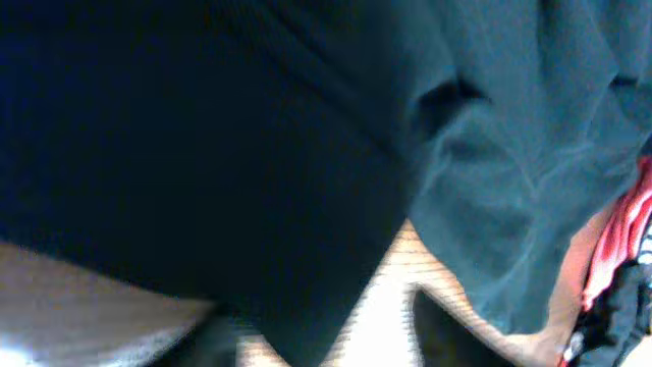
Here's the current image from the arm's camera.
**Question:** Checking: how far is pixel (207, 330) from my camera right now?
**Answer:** Close to 6.7 centimetres.

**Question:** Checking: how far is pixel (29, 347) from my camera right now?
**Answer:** Close to 7.2 centimetres.

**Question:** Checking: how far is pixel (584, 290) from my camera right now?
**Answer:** Close to 37.4 centimetres.

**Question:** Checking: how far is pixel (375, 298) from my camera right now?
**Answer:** Close to 14.2 centimetres.

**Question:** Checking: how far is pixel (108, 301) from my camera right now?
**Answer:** Close to 7.8 centimetres.

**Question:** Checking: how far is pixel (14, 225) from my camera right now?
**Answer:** Close to 6.3 centimetres.

